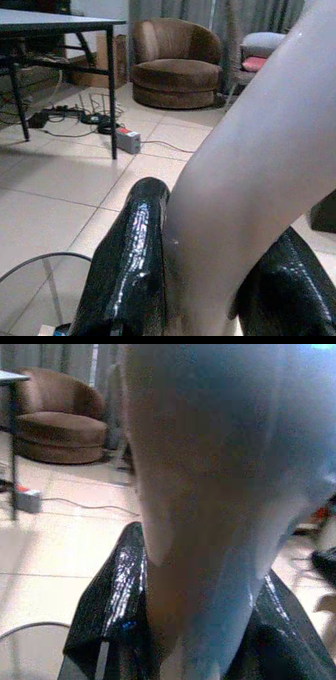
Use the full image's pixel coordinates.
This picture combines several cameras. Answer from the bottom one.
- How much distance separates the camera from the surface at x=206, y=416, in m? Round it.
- Roughly 0.05 meters
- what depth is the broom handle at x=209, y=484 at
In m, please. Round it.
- Roughly 0.05 meters
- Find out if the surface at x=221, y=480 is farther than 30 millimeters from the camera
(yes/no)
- Yes
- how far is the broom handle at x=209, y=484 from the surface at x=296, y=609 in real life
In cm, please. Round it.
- Roughly 4 centimeters
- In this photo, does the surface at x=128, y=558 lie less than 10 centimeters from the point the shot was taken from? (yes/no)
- Yes
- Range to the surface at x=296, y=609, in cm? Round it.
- Roughly 6 centimeters
